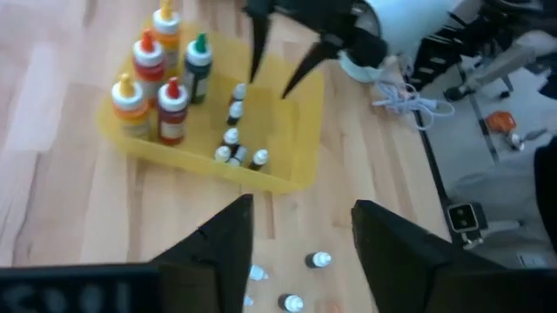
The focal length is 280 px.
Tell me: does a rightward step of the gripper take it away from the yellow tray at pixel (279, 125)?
Yes.
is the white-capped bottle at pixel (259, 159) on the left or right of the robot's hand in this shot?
left
